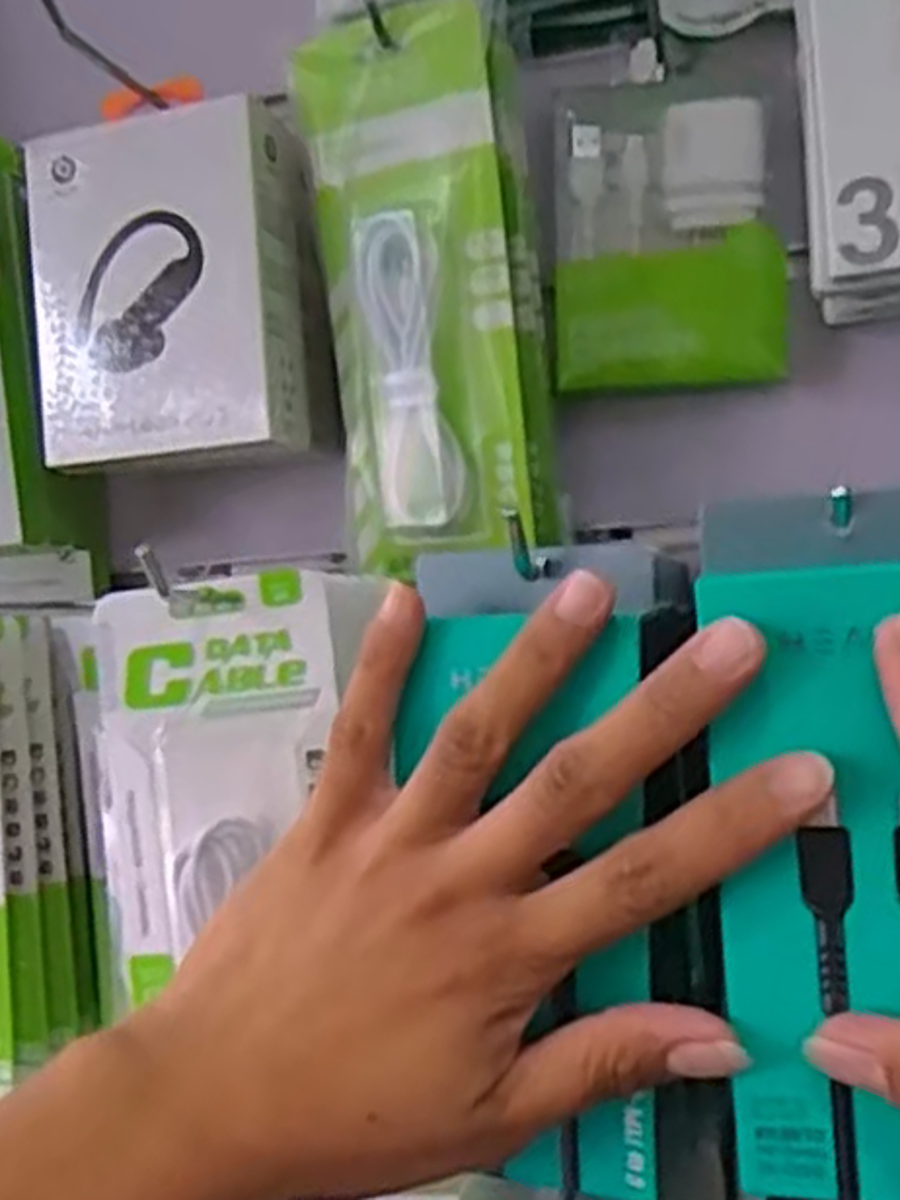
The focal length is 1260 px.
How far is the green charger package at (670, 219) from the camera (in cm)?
48.7
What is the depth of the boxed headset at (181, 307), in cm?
50.0
